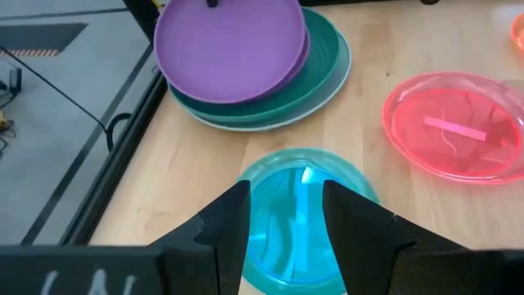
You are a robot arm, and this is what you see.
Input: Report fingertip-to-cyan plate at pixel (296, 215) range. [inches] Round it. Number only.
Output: 7
